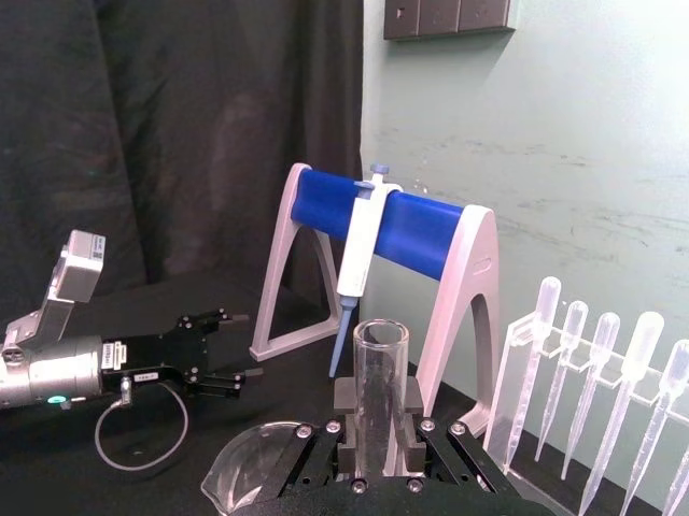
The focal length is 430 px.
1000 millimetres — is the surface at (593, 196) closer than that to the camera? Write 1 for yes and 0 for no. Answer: 1
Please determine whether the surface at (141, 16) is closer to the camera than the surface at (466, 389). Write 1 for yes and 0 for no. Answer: 1
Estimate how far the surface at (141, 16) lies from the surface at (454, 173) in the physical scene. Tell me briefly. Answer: About 608 millimetres apart.
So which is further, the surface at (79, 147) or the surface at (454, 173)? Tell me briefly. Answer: The surface at (454, 173), I'd say.
